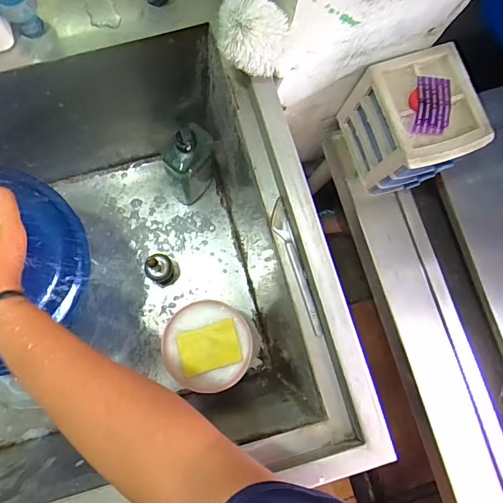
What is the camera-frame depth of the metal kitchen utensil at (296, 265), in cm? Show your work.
Edge pixels: (274, 202), (316, 336)
Actual span across the view ≈ 16.5 cm
Span in pixels = √((316 − 274)² + (336 − 202)²) = 140 px
Focal length ≈ 400 px
Depth = focal length × actual span ÷ span in pixels = 400 × 16.5 ÷ 140 = 47.1 cm
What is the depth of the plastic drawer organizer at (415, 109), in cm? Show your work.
Edge pixels: (347, 146), (475, 90)
Actual span across the view ≈ 22.6 cm
Span in pixels = √((475 − 347)² + (146 − 90)²) = 140 px
Depth = focal length × actual span ÷ span in pixels = 400 × 22.6 ÷ 140 = 64.6 cm
